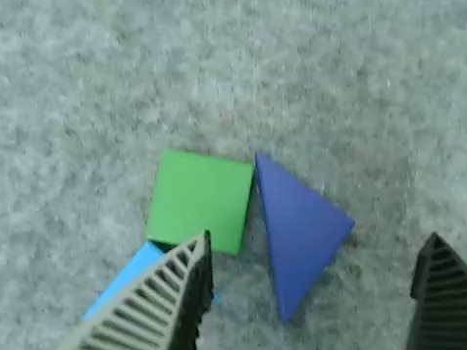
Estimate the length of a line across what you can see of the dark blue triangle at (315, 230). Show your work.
Actual size ≈ 3.4 cm
Edge pixels: (268, 238), (354, 224)
Size in pixels = √((354 − 268)² + (238 − 224)²) = 87 px
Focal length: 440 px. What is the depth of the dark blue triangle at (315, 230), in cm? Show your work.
Depth = focal length × actual size ÷ size in pixels = 440 × 3.4 ÷ 87 = 17.2 cm
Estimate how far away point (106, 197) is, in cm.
16.8
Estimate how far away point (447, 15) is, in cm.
22.1
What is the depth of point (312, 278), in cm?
16.5
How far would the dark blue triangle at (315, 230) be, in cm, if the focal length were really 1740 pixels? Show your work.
Depth = focal length × actual size ÷ size in pixels = 1740 × 3.4 ÷ 87 = 68.0 cm
